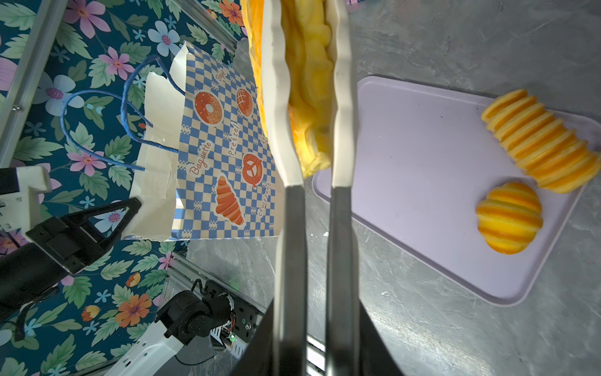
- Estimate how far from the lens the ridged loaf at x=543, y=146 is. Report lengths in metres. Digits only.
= 0.273
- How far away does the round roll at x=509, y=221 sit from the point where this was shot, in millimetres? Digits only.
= 272
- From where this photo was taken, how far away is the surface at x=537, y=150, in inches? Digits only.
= 10.9
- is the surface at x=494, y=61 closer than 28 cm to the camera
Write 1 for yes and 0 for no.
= 0
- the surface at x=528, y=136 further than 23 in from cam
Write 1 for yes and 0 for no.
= 0
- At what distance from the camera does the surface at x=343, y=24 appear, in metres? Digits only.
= 0.086
